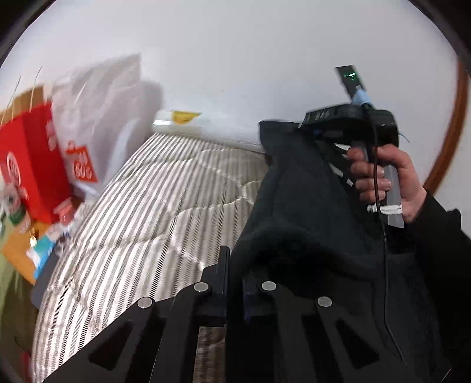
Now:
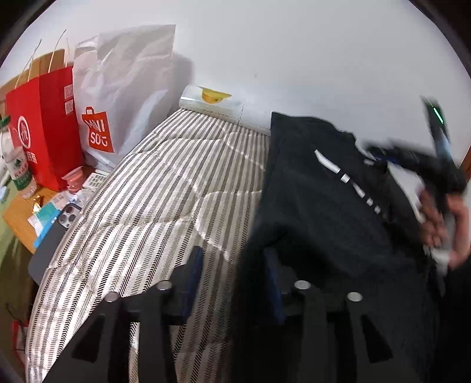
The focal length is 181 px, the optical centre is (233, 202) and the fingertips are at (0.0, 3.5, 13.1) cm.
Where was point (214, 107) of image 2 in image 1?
[185, 127]
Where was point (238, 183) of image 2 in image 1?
[210, 198]
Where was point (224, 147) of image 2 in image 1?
[197, 165]
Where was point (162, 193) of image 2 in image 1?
[140, 215]
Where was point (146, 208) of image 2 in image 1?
[126, 230]
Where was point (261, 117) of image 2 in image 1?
[232, 130]
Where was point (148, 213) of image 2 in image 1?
[128, 235]
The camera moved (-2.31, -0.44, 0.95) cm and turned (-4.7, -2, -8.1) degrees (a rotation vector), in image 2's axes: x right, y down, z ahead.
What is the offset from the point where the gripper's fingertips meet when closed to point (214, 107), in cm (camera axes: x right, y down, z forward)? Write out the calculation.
Same point in image 1: (185, 127)
Lens distortion: too large to triangulate
Depth by eye ≈ 28.9 cm
Right of the camera ≈ -3.5 cm
Down from the camera ≈ -17.0 cm
From the fingertips = (right, down, depth) - fingertips = (-3.5, -17.0, 28.9) - (0.0, 3.5, 13.1) = (-3.5, -20.5, 15.8) cm
Between the fingers? no
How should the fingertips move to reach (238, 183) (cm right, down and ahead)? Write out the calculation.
Same point in image 1: (210, 198)
Lens distortion: small
Corrected for the turn = (210, 198) rotated by (4.7, 2, 8.1) degrees = (218, 180)
Disparity in x = 218 - 238 = -20 px
Pixels from centre = 218 - 233 = -15 px
Depth = (focal length * move right - pixels from centre * move ahead) / disparity = (181 * (-2.31) - (-15) * 0.95) / (-20) = (-418.11 - (-14.25)) / (-20) = -403.86 / (-20) = 20.2 cm
Right of the camera = (x - centre x) * depth / focal length = (238 - 233) * 20.2 / 181 = 0.6 cm
Down from the camera = (y - centre y) * depth / focal length = (183 - 202) * 20.2 / 181 = -2.1 cm
From the fingertips = (right, down, depth) - fingertips = (0.6, -2.1, 20.2) - (0.0, 3.5, 13.1) = (0.6, -5.6, 7.1) cm
Between the fingers? no
